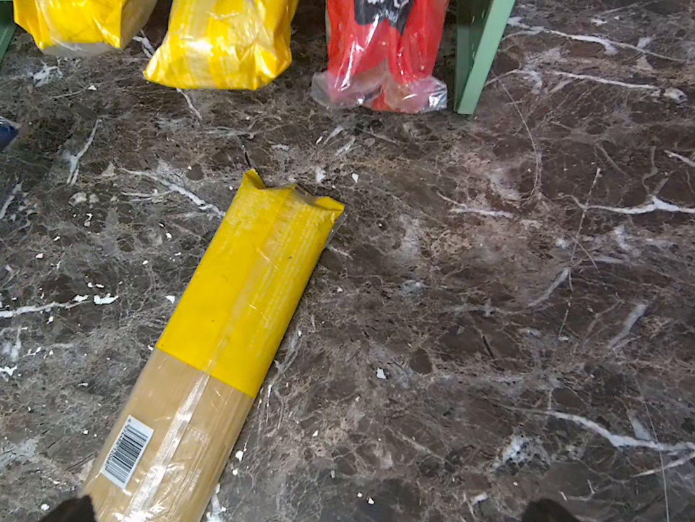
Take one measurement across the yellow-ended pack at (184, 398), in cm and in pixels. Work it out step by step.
Real size: about 8.2 cm
Endpoints: (138, 377), (242, 425)
Size in pixels = sqrt((242 - 138)^2 + (425 - 377)^2) = 115 px
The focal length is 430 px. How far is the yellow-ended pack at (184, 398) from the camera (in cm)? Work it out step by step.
Distance from the camera = focal length * real size / size in pixels = 430 * 8.2 / 115 = 30.7 cm
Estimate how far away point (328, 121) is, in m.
0.393
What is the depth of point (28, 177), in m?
0.411
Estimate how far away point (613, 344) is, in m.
0.301
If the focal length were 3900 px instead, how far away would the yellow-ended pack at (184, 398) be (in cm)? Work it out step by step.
Distance from the camera = focal length * real size / size in pixels = 3900 * 8.2 / 115 = 278.1 cm
